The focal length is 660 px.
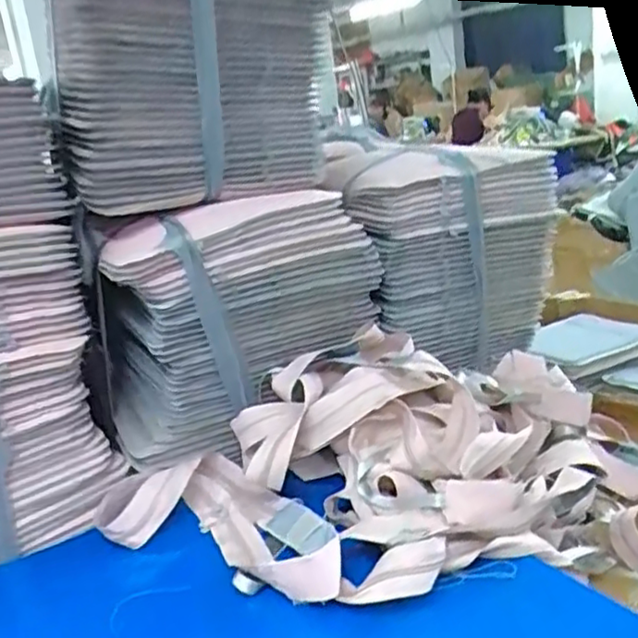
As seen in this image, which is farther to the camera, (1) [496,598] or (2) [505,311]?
(2) [505,311]

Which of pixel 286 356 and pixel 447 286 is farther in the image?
pixel 447 286

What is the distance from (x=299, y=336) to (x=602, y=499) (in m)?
0.427

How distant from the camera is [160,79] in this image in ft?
2.454

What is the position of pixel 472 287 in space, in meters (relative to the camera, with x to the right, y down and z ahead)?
(0.214, -0.044, 0.923)

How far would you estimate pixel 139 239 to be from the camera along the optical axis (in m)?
0.692

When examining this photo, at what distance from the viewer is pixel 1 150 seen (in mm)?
642

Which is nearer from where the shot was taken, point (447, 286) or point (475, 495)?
point (475, 495)

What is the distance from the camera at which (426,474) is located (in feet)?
2.077

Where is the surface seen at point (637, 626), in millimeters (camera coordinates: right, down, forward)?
(272, 263, 568)

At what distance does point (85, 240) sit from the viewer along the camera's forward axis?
73.6 centimetres

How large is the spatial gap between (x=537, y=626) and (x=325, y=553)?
0.627 feet

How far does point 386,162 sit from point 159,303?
41.3 cm

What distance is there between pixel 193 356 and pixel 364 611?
12.83 inches

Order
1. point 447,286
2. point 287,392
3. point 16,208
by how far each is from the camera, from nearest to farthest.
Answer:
1. point 16,208
2. point 287,392
3. point 447,286

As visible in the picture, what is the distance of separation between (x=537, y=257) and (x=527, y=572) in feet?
1.694

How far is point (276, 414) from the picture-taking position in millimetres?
716

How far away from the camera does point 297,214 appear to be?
781 mm

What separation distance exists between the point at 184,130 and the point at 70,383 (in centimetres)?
29.5

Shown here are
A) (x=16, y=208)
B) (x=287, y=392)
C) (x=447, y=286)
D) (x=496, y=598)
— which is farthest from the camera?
(x=447, y=286)

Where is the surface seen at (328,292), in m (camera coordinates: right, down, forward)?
(0.012, -0.032, 0.816)

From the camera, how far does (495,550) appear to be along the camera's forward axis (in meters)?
0.592

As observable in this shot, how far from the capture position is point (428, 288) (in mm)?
890
